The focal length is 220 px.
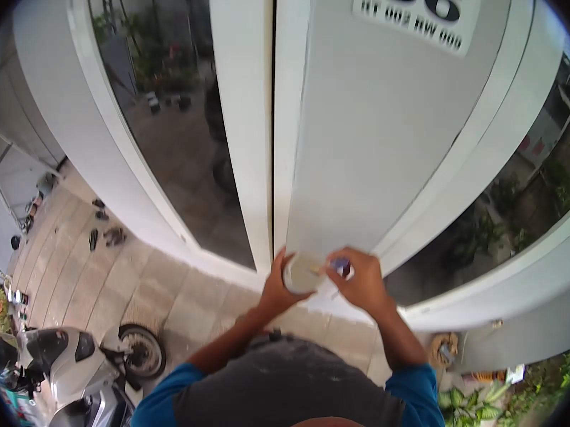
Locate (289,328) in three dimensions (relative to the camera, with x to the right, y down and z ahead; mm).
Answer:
(32, 829, 1429)

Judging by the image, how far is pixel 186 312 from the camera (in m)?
1.438

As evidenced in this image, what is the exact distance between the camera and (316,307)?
1.532m

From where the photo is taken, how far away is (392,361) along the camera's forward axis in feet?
1.171

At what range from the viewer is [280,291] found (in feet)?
1.460

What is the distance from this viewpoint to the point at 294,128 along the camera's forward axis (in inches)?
13.44

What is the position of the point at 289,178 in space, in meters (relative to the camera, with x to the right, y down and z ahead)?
(0.010, -0.073, 0.448)

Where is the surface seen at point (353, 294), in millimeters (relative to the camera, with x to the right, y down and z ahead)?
(112, 133, 331)

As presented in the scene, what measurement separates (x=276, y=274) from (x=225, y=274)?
1273mm

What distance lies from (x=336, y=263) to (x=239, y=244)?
148.2 centimetres

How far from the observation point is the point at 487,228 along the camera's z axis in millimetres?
1242

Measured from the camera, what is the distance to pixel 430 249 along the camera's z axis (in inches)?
59.94

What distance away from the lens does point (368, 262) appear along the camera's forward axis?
0.320 m

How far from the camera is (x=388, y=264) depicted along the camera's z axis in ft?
2.173
